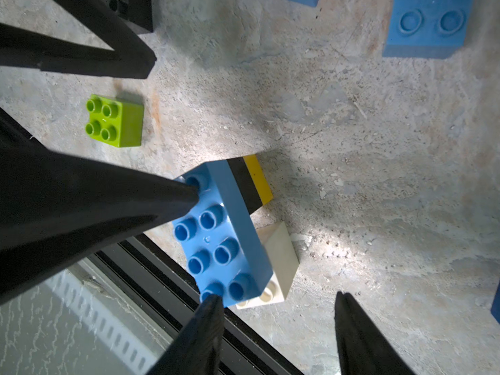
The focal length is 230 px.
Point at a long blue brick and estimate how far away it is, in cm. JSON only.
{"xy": [225, 234], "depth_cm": 10.7}
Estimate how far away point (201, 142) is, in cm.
16.5
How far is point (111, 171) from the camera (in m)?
0.07
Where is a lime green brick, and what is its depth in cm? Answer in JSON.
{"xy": [115, 120], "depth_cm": 16.3}
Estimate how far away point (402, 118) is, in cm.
12.8
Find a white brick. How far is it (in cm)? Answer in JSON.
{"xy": [279, 252], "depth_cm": 13.9}
